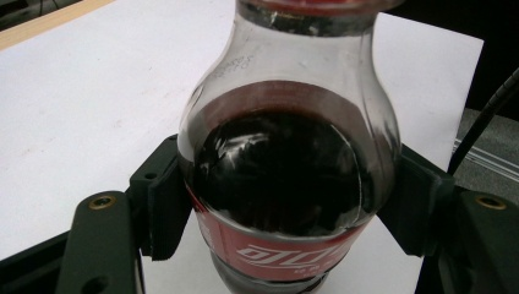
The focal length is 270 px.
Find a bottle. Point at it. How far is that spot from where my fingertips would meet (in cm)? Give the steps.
Where the fingertips would meet: at (283, 151), depth ≈ 11.2 cm
Bottle: at (289, 140), depth ≈ 6.6 cm
Forward = object depth - fingertip depth = 6.6 - 11.2 = -4.6 cm
Right of the fingertips ≈ -0.2 cm
Down from the fingertips ≈ -0.4 cm
Distance = √(forward² + right² + down²) = √((-4.6)² + (-0.2)² + (-0.4)²) = 4.6 cm
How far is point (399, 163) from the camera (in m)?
0.085
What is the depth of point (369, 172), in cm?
7.2
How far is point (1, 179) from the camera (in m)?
0.217
